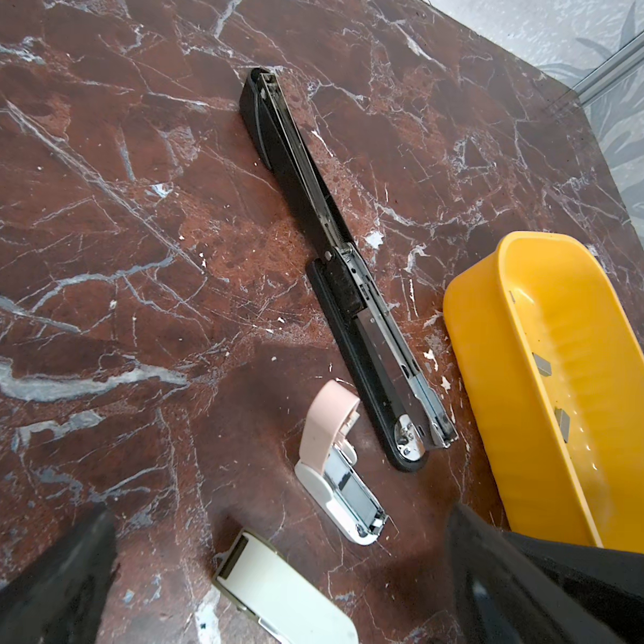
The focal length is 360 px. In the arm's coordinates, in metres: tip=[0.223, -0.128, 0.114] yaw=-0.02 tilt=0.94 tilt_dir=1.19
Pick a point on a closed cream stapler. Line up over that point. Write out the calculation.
Closed cream stapler: at (284, 591)
Spot straight below the gripper: (183, 505)
Error right in the picture ≈ 0.040 m
Error up in the picture ≈ -0.032 m
Picture right, in the arm's axes = (cos(yaw), sin(yaw)) = (cos(-0.02), sin(-0.02)) = (1.000, -0.020)
Picture up, in the arm's axes = (-sin(yaw), cos(yaw)) = (0.020, 1.000)
Move = error right × picture right + error up × picture up = 0.040 × (1.000, -0.020) + (-0.032) × (0.020, 1.000) = (0.039, -0.033) m
Goal = tip + move = (0.223, -0.128) + (0.039, -0.033) = (0.262, -0.161) m
Distance to move = √(0.039² + (-0.033)²) = 0.051 m
Lined up to begin with (within 0.02 m)? 0.051 ≥ 0.02, so no
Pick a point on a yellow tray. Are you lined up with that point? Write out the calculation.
Yellow tray: at (490, 401)
Spot straight below the gripper: (183, 505)
Error right in the picture ≈ 0.212 m
Error up in the picture ≈ 0.058 m
Picture right, in the arm's axes = (cos(yaw), sin(yaw)) = (cos(-0.02), sin(-0.02)) = (1.000, -0.020)
Picture up, in the arm's axes = (-sin(yaw), cos(yaw)) = (0.020, 1.000)
Move = error right × picture right + error up × picture up = 0.212 × (1.000, -0.020) + 0.058 × (0.020, 1.000) = (0.213, 0.054) m
Goal = tip + move = (0.223, -0.128) + (0.213, 0.054) = (0.436, -0.074) m
Distance to move = √(0.213² + 0.054²) = 0.220 m
Lined up (within 0.02 m)? 0.220 ≥ 0.02, so no
